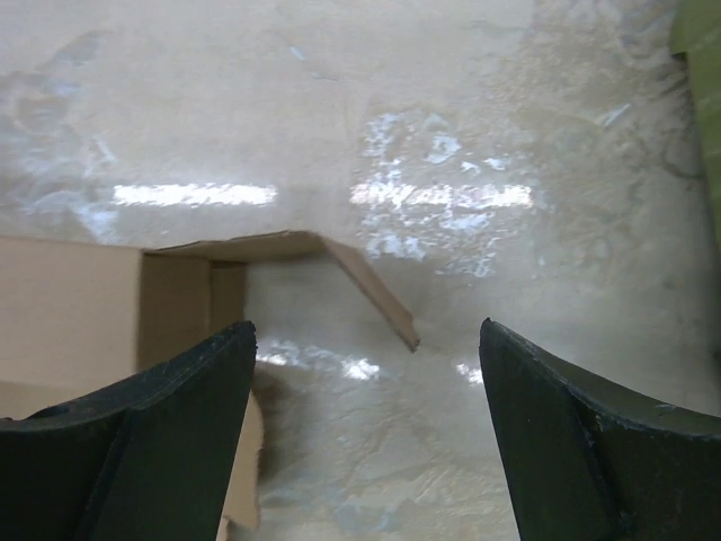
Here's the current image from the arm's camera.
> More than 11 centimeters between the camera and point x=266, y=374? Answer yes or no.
yes
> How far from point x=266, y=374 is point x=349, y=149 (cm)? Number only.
12.5
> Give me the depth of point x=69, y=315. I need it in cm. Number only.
14.3
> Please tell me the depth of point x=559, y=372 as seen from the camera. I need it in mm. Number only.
97
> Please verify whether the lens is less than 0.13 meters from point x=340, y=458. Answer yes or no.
no
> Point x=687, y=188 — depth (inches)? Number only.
8.3
